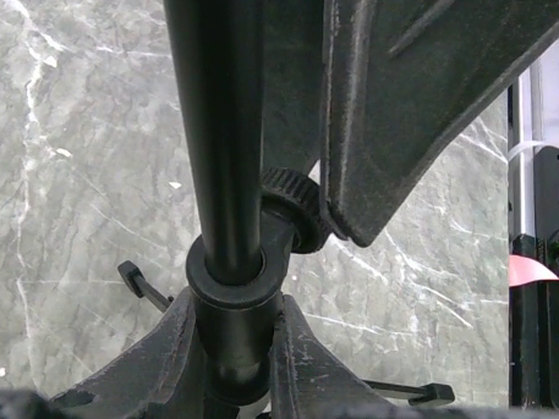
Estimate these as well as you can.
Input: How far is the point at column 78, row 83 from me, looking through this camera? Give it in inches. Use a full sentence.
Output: The point at column 78, row 83 appears at a camera distance of 13.2 in.
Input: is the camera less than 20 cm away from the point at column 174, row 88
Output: No.
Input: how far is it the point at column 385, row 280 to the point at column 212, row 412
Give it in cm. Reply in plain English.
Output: Straight-line distance, the point at column 385, row 280 to the point at column 212, row 412: 20.1 cm.
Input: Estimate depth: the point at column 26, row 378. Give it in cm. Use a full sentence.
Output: The distance from the camera to the point at column 26, row 378 is 23.5 cm.
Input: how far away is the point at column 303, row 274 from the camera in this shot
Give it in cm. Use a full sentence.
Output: Seen from the camera, the point at column 303, row 274 lies at a depth of 29.7 cm.
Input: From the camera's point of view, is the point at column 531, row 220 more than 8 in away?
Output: Yes.
